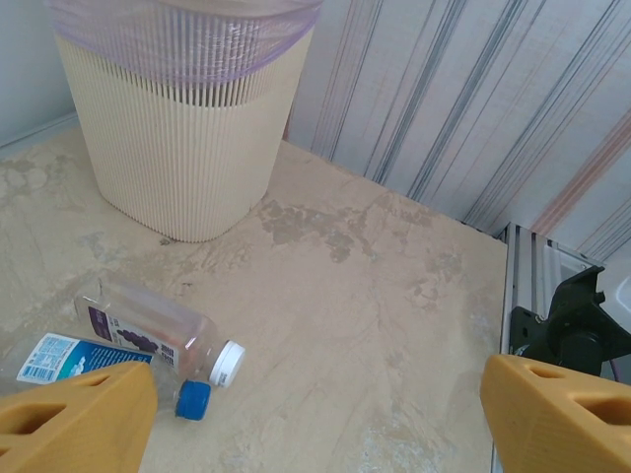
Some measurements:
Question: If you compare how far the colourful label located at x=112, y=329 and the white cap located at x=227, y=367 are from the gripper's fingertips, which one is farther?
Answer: the colourful label

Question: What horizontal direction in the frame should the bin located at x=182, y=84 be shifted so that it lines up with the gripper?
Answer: right

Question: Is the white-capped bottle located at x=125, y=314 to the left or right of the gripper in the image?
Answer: left

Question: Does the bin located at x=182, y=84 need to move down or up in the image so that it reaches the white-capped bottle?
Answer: down

